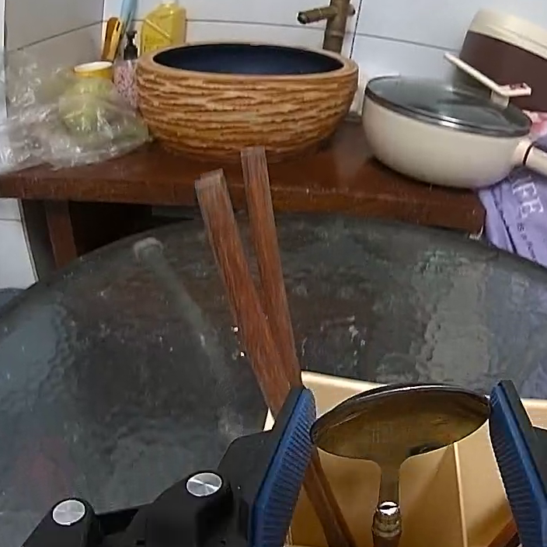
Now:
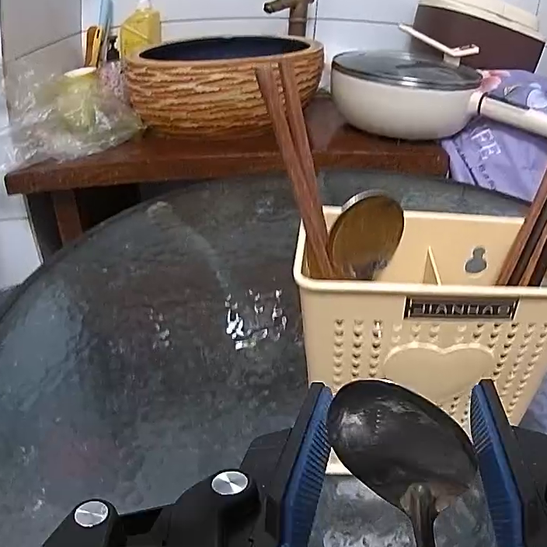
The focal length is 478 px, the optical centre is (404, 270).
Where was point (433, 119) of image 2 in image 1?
[471, 166]
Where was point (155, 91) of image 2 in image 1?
[162, 102]
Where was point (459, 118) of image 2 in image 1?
[501, 167]
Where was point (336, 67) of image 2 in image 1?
[369, 94]
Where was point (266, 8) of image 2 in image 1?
[301, 18]
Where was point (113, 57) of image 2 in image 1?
[130, 53]
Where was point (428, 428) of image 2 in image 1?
moved
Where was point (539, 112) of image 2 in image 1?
out of view
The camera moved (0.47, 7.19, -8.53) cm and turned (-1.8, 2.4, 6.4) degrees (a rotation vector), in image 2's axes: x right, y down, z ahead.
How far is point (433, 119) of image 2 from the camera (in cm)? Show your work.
Same point in image 1: (471, 166)
Lens distortion: too large to triangulate
Depth by eye ≈ 79.1 cm
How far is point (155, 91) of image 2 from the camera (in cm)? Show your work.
Same point in image 1: (162, 102)
Lens distortion: too large to triangulate
Depth by eye ≈ 66.5 cm
